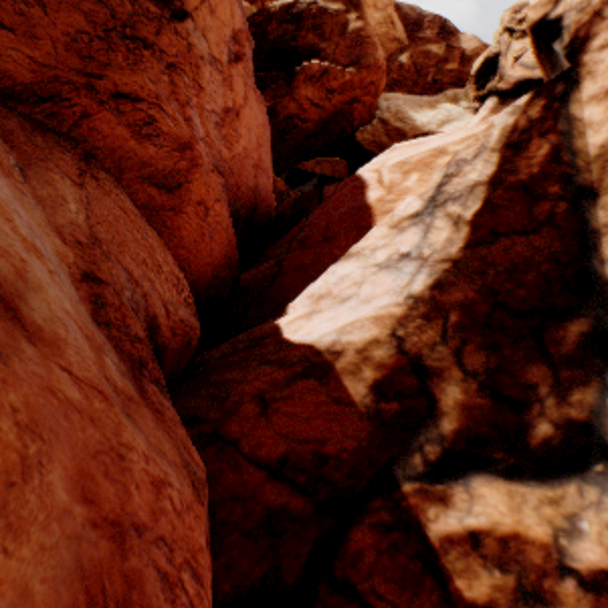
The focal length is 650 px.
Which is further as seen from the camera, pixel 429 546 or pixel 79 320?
pixel 429 546

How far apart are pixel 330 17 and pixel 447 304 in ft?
107

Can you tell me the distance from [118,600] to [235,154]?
53.9ft

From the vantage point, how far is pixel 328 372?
1106cm

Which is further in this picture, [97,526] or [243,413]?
[243,413]

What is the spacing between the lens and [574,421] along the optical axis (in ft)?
36.8

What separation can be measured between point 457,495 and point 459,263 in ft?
12.4

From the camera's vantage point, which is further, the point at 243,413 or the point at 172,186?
the point at 172,186

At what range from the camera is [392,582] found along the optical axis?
10.0 metres

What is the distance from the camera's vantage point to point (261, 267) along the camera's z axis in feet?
62.2

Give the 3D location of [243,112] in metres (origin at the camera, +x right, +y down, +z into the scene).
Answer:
(-2.08, -6.58, 21.30)

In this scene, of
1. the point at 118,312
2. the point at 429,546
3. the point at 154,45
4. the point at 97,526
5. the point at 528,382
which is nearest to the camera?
the point at 97,526

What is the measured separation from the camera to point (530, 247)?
1210 centimetres

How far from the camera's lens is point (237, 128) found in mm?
20578

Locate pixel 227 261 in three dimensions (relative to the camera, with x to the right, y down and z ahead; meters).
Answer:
(-2.07, -1.17, 16.90)

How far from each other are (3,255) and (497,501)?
7926mm

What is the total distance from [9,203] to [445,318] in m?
7.55

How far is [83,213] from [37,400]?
5491 mm

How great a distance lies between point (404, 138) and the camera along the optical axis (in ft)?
144

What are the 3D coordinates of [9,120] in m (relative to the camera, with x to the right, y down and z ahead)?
(-5.39, -3.32, 10.76)

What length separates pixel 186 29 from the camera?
62.2ft

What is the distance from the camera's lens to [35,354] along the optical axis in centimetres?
575

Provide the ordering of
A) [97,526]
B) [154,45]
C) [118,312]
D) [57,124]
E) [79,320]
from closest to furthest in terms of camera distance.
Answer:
[97,526] < [79,320] < [118,312] < [57,124] < [154,45]
